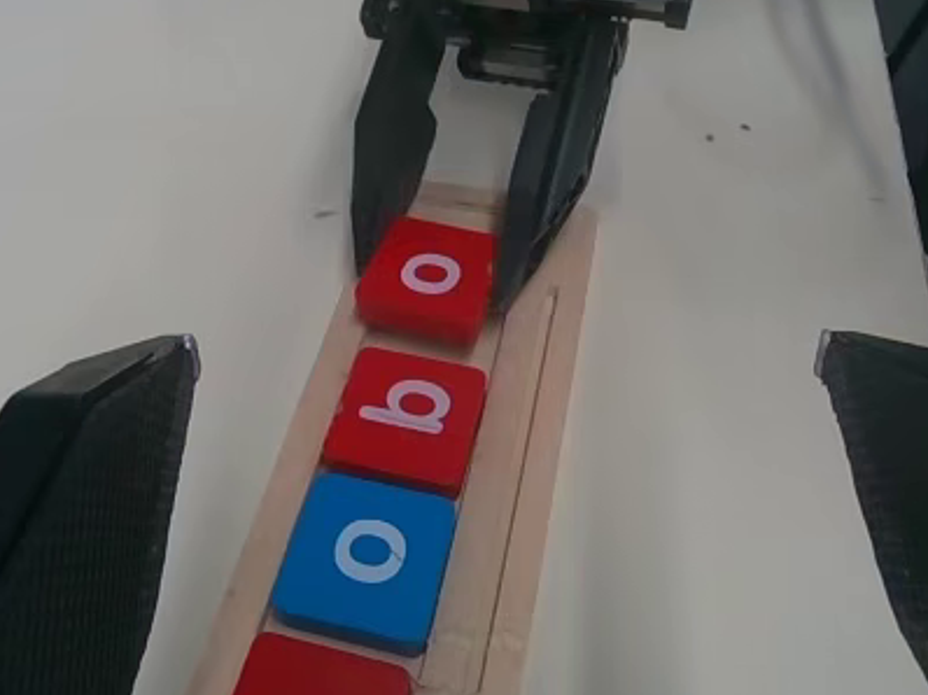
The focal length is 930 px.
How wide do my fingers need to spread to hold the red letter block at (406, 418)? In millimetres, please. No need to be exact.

30mm

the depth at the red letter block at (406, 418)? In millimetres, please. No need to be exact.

201mm

